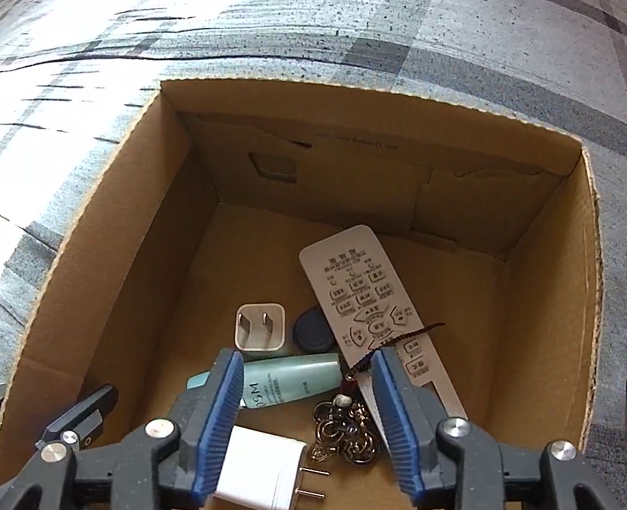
How far into the scene is the point at (211, 342), counting from the camera? (Unit: millimeters) -> The depth of the point at (211, 342) is 222 millimetres.
In this picture, how far from the camera is the point at (255, 487)? (Unit: millimeters) -> The point at (255, 487) has a depth from the camera of 158 millimetres.
I'm trying to tell which is farther from the camera, the point at (24, 76) or the point at (347, 167). -> Comparing the point at (24, 76) with the point at (347, 167), the object at greater depth is the point at (24, 76).
Which is further off, the point at (550, 462) or the point at (501, 218)? -> Of the two, the point at (550, 462) and the point at (501, 218), the farther is the point at (501, 218).
Estimate the true distance between the point at (255, 487) and the point at (550, 462). (Unit: millimeters) -> The estimated distance from the point at (550, 462) to the point at (255, 487) is 146 millimetres.
depth of the point at (281, 125)
(Unit: millimeters) -> The point at (281, 125) has a depth from the camera of 179 millimetres.
In three-dimensional space, how far apart are the point at (347, 167) and the point at (281, 125)? (Unit: millimeters) -> A straight line from the point at (347, 167) to the point at (281, 125) would be 41 millimetres long.
Based on this photo, what's the distance between the point at (211, 342) and the point at (501, 218)? (Unit: millimeters) -> Measured point to point, the point at (211, 342) and the point at (501, 218) are 188 millimetres apart.
